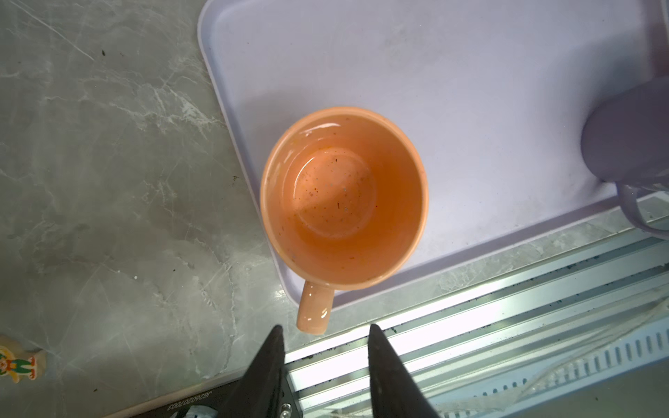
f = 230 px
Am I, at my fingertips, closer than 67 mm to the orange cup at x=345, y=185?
no

